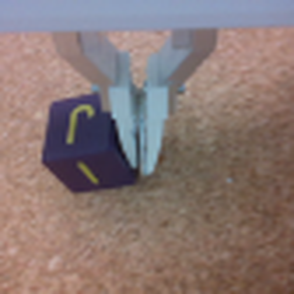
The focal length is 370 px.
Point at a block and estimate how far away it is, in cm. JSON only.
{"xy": [82, 148], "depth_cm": 15.6}
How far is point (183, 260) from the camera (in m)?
0.158
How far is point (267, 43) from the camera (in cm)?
20.8
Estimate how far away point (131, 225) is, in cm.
17.3
